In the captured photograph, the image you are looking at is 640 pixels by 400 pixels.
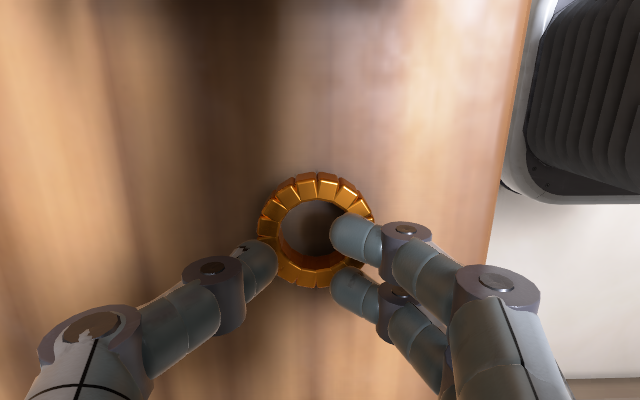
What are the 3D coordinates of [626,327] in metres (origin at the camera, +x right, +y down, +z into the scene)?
(1.036, 0.431, 1.095)

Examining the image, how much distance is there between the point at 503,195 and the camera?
36.86 inches

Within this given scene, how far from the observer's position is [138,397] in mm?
64

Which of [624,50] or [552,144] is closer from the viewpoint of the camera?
[624,50]

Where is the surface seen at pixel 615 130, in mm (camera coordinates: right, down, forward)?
(394, -93, 432)

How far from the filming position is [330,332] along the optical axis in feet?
0.553

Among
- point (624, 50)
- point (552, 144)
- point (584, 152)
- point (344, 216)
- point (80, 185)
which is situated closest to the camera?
point (344, 216)

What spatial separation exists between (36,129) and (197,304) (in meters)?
0.110

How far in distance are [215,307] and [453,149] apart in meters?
0.113

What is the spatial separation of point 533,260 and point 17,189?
1.189m

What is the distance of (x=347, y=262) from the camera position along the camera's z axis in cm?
14.1

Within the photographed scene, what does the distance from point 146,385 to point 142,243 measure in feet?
0.281

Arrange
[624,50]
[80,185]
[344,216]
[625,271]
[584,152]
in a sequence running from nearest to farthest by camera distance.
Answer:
[344,216] → [80,185] → [624,50] → [584,152] → [625,271]

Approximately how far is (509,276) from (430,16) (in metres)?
0.101

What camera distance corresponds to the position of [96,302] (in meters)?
0.159

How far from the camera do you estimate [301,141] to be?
0.138 m

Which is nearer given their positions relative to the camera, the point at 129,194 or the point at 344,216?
the point at 344,216

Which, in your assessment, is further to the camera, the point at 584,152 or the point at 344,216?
the point at 584,152

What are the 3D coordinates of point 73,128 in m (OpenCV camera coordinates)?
(-0.102, -0.029, 0.134)

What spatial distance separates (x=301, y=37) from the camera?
0.126 meters

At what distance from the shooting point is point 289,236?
15.1 centimetres

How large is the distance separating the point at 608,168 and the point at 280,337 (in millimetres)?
544

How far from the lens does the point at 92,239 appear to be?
5.86 inches
